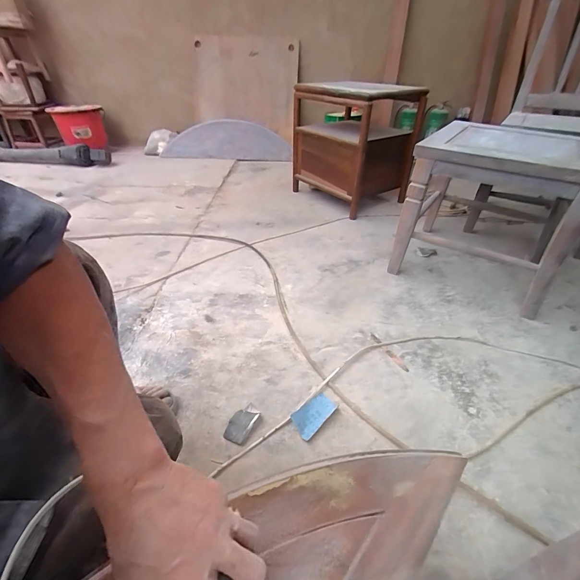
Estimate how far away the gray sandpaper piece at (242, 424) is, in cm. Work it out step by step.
Edges: (253, 405), (229, 441)
Actual size ≈ 9.8 cm
Size in pixels = √((253 − 229)² + (441 − 405)²) = 43 px
Focal length ≈ 310 px
Distance from the camera = focal length × actual size ÷ size in pixels = 310 × 9.8 ÷ 43 = 70.7 cm
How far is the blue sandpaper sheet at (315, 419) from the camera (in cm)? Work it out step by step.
Edges: (332, 400), (300, 437)
Actual size ≈ 11.5 cm
Size in pixels = √((332 − 300)² + (437 − 400)²) = 49 px
Distance from the camera = focal length × actual size ÷ size in pixels = 310 × 11.5 ÷ 49 = 72.8 cm
